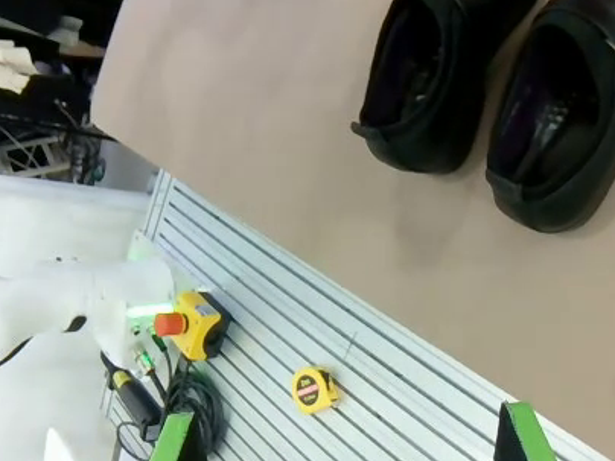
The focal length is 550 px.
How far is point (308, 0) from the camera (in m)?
0.551
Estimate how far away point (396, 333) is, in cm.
63.2
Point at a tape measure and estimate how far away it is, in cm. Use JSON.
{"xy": [315, 391], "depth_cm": 67.9}
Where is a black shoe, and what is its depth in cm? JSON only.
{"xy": [609, 44], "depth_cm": 27.8}
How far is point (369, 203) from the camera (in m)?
0.492
